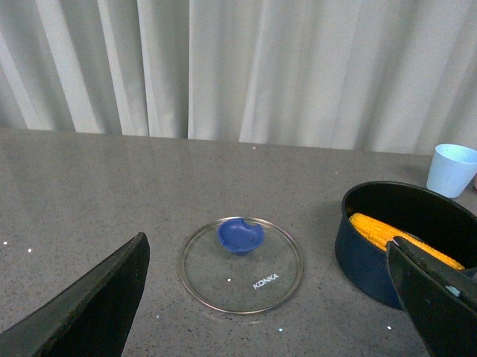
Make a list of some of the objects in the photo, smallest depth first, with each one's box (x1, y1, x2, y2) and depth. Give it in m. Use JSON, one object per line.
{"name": "yellow corn cob", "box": [350, 213, 464, 270], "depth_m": 0.375}
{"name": "glass pot lid", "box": [179, 217, 304, 315], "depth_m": 0.405}
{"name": "dark blue pot", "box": [335, 181, 477, 309], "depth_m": 0.415}
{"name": "light blue cup", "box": [426, 144, 477, 198], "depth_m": 0.519}

